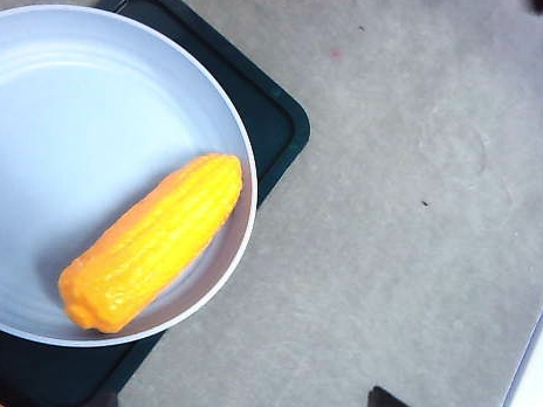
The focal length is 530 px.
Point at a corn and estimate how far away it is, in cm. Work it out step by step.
Position in the image: (162, 234)
Endpoints: (72, 318), (239, 163)
Apparent span = √((239 − 72)² + (318 − 163)²) = 228 px
Real span ≈ 13.2 cm
Depth = focal length × real span ÷ apparent span = 530 × 13.2 ÷ 228 = 30.7 cm
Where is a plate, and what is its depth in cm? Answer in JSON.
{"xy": [45, 115], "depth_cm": 32.5}
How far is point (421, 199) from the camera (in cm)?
40.4
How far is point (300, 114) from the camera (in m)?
0.377
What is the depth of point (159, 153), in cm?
34.2
